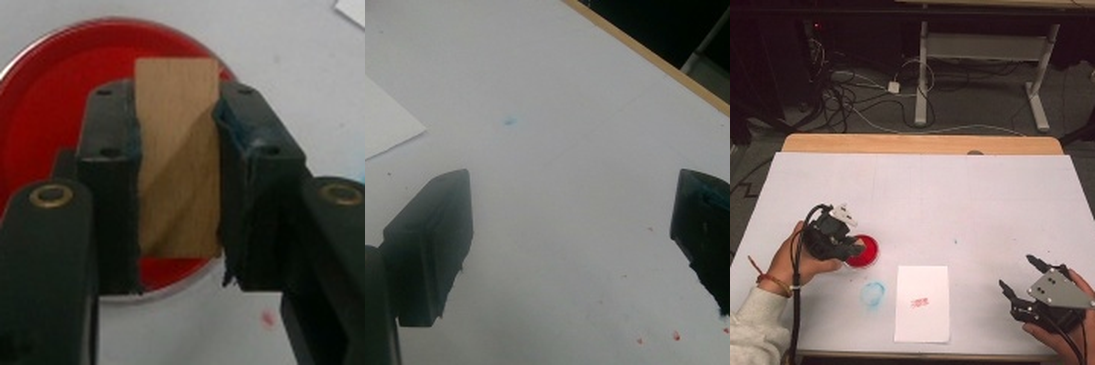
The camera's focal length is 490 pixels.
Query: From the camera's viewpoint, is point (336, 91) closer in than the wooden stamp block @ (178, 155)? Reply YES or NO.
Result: NO
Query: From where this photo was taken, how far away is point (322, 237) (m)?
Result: 0.071 metres
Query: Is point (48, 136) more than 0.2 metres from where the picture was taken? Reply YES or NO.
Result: NO
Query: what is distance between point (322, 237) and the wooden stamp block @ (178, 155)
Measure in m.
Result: 0.037 metres
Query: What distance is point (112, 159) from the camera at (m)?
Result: 0.079 metres
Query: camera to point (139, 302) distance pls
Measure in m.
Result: 0.143 metres
